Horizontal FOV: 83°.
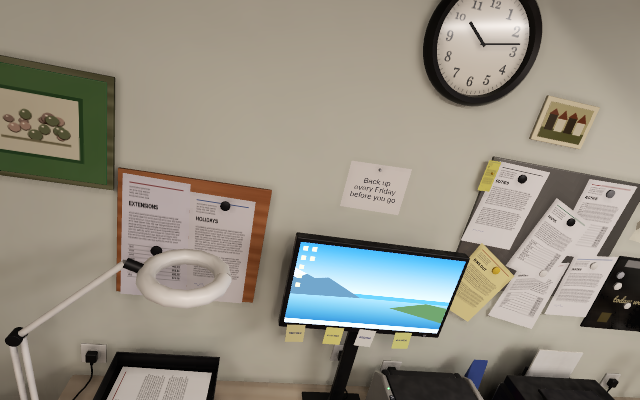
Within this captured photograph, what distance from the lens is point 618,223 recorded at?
55.16 inches

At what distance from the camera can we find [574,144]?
124.5 centimetres

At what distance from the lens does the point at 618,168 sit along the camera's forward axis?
132.0 centimetres

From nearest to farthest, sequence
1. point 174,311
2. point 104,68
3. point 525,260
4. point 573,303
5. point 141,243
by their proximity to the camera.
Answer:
1. point 104,68
2. point 141,243
3. point 174,311
4. point 525,260
5. point 573,303

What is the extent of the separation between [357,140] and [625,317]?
149.2 cm

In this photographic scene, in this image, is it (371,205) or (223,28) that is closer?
(223,28)

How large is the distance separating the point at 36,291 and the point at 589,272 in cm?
203.8

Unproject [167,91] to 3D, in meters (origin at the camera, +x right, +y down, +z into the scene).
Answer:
(-0.427, -0.304, 1.021)

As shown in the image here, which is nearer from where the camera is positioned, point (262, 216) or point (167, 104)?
point (167, 104)

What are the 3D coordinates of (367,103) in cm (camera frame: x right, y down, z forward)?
(14.5, -29.4, 110.9)

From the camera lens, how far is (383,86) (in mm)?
1096

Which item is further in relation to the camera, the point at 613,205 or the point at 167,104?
the point at 613,205

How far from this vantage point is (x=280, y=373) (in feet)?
4.844

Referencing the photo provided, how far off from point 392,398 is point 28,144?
1.377 m

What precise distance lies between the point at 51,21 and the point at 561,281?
1.908m

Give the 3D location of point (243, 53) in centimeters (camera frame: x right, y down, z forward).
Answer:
(-21.2, -40.6, 101.1)

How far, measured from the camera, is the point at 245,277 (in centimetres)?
127.0

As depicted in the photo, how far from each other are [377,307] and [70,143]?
1041 millimetres

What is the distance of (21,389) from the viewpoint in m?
0.895

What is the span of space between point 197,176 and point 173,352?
0.708 m

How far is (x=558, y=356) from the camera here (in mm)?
1477

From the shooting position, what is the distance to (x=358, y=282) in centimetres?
114.9

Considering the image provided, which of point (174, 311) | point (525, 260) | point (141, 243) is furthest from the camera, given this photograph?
point (525, 260)
